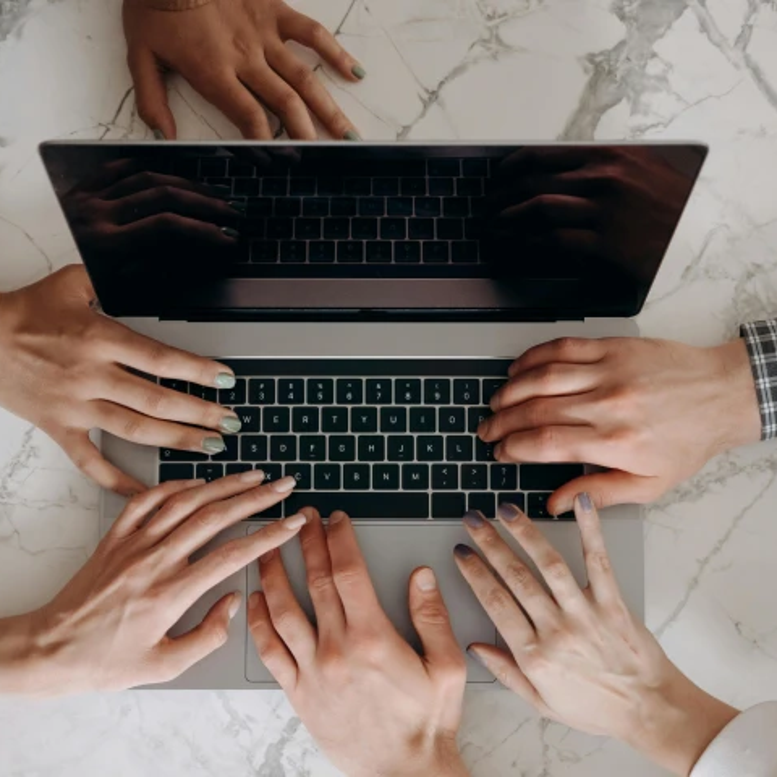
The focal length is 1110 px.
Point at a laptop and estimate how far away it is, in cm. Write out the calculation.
Location: (371, 326)
Endpoints: (99, 306), (628, 335)
Size in the image = √((628 − 99)² + (335 − 306)²) = 530 px
Actual size ≈ 33.2 cm
Depth = focal length × actual size / size in the image = 1110 × 33.2 / 530 = 69.5 cm
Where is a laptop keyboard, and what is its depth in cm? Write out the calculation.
Location: (369, 437)
Endpoints: (162, 382), (580, 467)
Size in the image = √((580 − 162)² + (467 − 382)²) = 427 px
Actual size ≈ 27.5 cm
Depth = focal length × actual size / size in the image = 1110 × 27.5 / 427 = 71.5 cm
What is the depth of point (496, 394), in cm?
71.4
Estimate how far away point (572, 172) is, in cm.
61.7
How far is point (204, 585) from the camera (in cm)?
70.7
